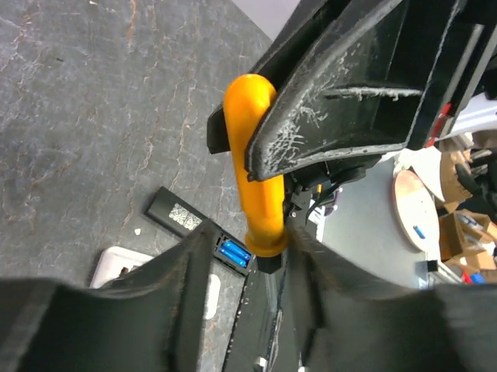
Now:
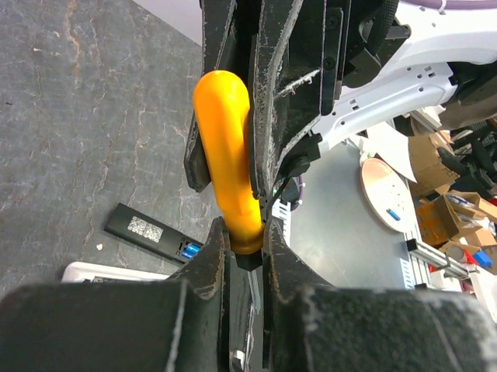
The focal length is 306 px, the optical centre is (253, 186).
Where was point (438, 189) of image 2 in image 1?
[447, 205]
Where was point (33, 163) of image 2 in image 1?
[79, 131]
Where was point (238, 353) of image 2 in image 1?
[261, 360]
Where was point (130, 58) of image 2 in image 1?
[186, 27]
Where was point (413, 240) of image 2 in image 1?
[434, 261]
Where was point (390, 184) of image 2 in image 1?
[420, 199]
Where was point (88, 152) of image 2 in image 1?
[135, 125]
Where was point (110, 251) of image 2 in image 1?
[148, 237]
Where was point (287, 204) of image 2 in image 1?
[322, 208]
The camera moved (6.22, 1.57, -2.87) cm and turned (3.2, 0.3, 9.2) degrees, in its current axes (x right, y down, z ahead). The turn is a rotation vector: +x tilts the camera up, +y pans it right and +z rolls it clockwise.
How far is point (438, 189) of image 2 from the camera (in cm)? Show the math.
Match in image 1: (447, 205)
Lens distortion: small
With the camera's turn undone = (447, 205) rotated by (-3.2, -0.3, -9.2) degrees = (447, 191)
Disparity in x = 447 - 438 = 9 px, too small to triangulate
Depth by eye ≈ 265.0 cm
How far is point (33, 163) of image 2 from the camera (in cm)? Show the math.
Match in image 1: (79, 131)
Lens distortion: small
With the camera's turn undone = (79, 131) rotated by (-3.2, -0.3, -9.2) degrees = (73, 177)
Disparity in x = 73 - 33 = 40 px
Pixels from centre = 73 - 253 = -180 px
Depth = (focal length · move right - pixels from centre · move ahead) / disparity = (306 · 6.22 - (-180) · (-2.87)) / 40 = (1903.32 - 516.6) / 40 = 1386.72 / 40 = 34.7 cm
